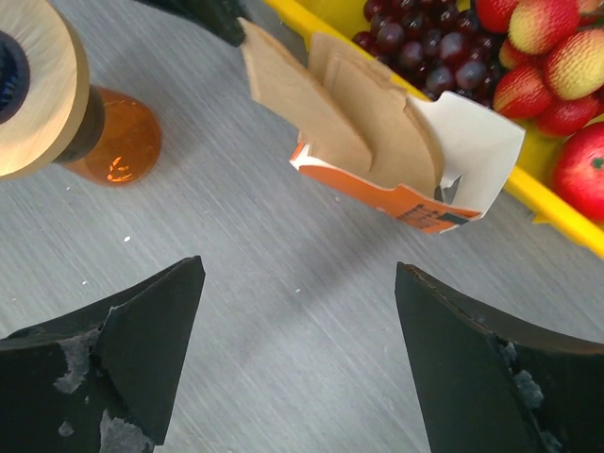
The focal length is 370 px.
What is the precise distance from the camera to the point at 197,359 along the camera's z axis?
1.144 feet

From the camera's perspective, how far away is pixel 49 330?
7.7cm

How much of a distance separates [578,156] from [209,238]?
30.6 cm

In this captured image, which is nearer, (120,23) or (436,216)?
(436,216)

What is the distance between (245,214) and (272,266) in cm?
5.4

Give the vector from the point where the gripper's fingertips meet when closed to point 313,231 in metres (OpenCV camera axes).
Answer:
(0.012, -0.013, 0.191)

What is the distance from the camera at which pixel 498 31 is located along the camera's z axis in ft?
0.87

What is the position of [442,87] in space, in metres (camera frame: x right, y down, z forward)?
(0.102, -0.102, 0.271)

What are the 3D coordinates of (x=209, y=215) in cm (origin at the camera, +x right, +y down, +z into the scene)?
(-8.9, -1.0, 35.0)

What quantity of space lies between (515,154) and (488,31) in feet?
0.43

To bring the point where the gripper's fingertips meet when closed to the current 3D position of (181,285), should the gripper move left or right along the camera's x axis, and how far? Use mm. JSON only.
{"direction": "left", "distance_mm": 40}

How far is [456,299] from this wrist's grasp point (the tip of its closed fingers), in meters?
0.07

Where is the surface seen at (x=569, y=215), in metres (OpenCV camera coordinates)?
(0.189, -0.007, 0.260)

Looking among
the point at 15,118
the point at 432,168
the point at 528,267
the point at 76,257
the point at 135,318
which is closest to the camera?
the point at 135,318

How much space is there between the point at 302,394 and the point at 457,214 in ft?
0.73

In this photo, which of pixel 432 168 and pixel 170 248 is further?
pixel 170 248

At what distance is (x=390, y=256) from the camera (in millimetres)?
334

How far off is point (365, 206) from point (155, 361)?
25.7cm

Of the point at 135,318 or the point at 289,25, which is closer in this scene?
the point at 135,318

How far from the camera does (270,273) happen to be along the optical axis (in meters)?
0.34

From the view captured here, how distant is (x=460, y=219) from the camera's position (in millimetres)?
225

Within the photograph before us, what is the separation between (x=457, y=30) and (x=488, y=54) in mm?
34

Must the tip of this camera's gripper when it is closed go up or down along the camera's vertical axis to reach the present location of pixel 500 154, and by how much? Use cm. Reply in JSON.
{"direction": "up", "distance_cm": 6.1}

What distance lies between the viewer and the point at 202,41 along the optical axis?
1.162 ft

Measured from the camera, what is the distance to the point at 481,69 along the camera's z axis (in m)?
0.26

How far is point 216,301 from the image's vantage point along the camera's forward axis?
1.142 ft

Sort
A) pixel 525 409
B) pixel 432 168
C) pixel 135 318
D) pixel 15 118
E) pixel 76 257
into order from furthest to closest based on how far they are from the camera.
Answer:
pixel 76 257, pixel 432 168, pixel 15 118, pixel 135 318, pixel 525 409
